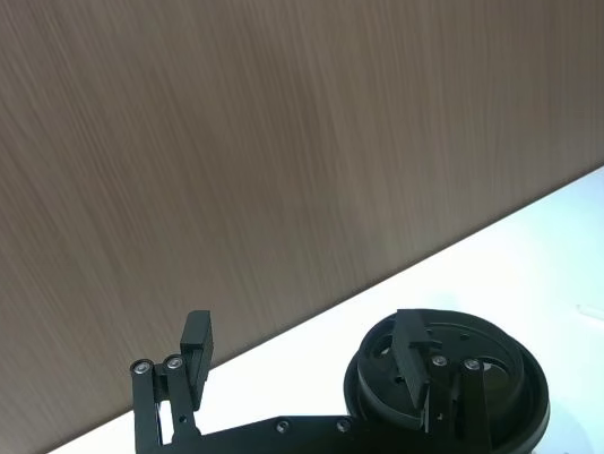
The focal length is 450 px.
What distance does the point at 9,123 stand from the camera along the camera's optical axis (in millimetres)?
279

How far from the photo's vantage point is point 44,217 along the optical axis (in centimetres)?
30.4

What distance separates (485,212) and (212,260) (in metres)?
0.317

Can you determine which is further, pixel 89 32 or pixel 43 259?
pixel 43 259

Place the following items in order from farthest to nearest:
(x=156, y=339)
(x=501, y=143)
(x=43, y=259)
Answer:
(x=501, y=143)
(x=156, y=339)
(x=43, y=259)

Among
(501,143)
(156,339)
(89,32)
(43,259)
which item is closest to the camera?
(89,32)

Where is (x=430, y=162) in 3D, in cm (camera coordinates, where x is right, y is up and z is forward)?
(12.8, 6.4, 44.9)

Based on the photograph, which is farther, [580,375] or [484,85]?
[484,85]

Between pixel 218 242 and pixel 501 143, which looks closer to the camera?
pixel 218 242

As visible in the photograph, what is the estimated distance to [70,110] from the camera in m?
0.293

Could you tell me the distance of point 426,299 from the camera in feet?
1.381

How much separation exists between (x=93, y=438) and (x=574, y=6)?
2.037ft

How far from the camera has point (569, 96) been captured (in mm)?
511

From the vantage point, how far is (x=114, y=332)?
1.151 ft

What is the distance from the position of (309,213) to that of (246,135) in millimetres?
93

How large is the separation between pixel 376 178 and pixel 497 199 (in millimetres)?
173

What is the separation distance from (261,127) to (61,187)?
155mm

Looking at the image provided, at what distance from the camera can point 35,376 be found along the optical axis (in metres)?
0.331

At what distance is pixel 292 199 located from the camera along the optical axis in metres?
0.390

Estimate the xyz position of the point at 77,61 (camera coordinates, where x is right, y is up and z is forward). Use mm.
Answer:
(-147, 108, 287)

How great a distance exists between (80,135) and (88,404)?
21.9 centimetres

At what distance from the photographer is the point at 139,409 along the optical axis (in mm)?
133

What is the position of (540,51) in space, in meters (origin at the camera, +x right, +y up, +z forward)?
(0.248, 0.183, 0.471)
